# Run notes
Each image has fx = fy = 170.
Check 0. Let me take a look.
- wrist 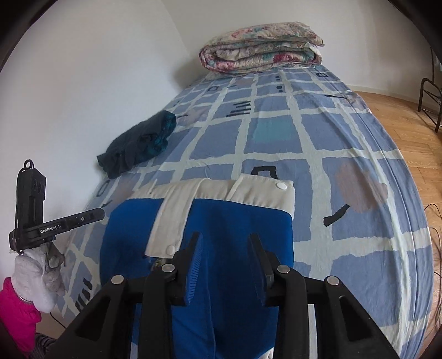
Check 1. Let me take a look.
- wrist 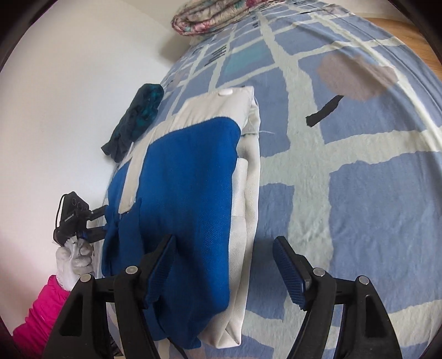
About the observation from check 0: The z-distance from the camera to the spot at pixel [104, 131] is 609 millimeters.
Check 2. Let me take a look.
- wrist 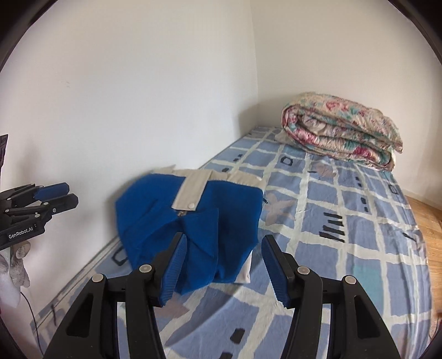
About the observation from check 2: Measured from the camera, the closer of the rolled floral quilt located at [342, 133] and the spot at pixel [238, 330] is the spot at pixel [238, 330].
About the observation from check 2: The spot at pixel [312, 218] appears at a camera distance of 445 millimeters.
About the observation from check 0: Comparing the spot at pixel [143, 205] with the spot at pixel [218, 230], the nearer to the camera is the spot at pixel [218, 230].
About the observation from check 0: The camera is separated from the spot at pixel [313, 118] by 392 millimeters.
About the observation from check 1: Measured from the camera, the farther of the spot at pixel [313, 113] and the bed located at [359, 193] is the spot at pixel [313, 113].
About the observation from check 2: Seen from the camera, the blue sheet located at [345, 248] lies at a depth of 343 millimeters.
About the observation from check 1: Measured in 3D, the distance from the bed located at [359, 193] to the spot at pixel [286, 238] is 70 millimeters.
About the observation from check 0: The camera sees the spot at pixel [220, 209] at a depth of 241 millimeters.
